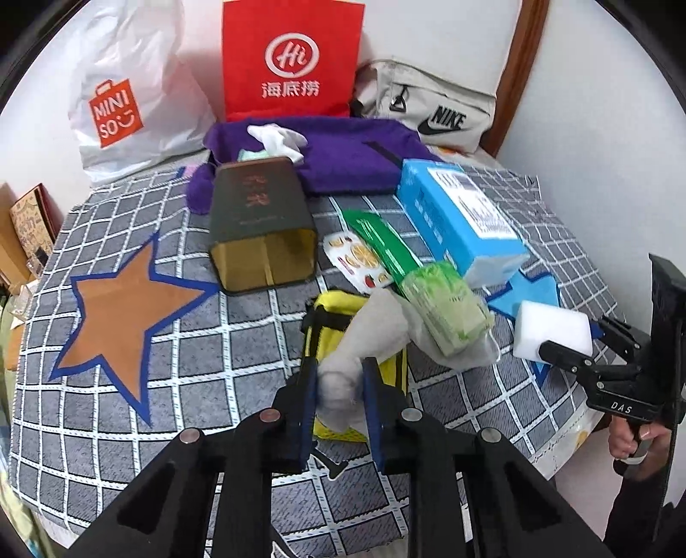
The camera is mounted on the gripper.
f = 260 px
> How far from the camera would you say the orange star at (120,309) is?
I'd say 18.2 centimetres.
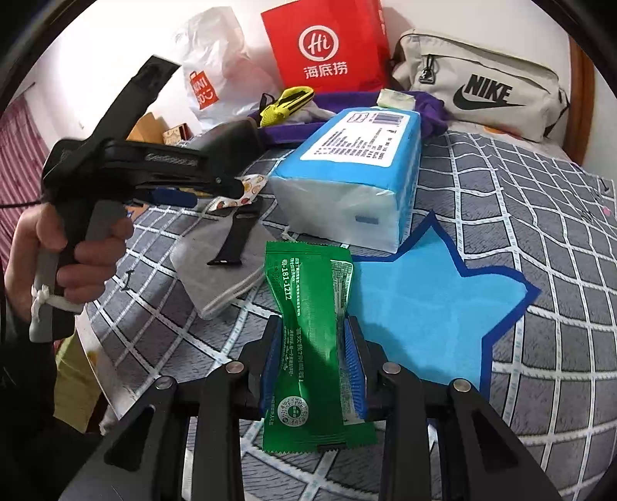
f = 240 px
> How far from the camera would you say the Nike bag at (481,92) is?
I'd say 25.0 centimetres.
